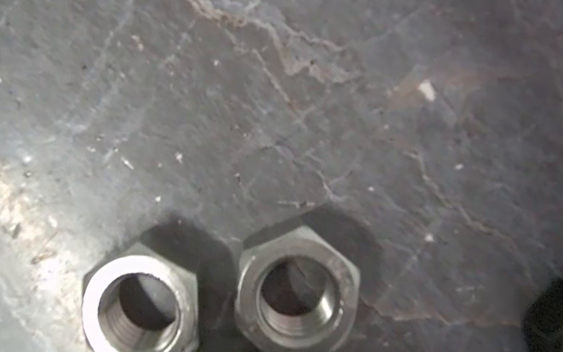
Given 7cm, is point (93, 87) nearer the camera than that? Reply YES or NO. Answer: NO.
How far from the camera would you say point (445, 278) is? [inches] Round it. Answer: Approximately 4in.
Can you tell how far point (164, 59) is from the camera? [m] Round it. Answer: Approximately 0.10m.
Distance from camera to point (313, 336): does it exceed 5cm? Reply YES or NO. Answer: YES.
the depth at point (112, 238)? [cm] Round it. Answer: Approximately 10cm.
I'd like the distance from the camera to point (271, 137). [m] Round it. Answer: Approximately 0.10m.
